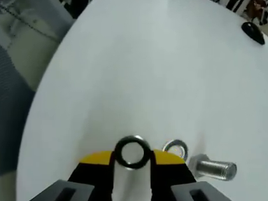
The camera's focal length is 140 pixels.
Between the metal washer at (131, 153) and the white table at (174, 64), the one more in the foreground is the metal washer.
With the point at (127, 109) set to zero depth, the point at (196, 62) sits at 1.2 inches.
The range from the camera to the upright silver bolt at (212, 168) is 4.3 inches.
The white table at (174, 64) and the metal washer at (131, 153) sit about 5.5 inches from each other.
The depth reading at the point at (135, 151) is 6.0 inches.
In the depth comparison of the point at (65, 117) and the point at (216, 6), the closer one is the point at (65, 117).
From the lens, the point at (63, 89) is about 6.7 inches away.
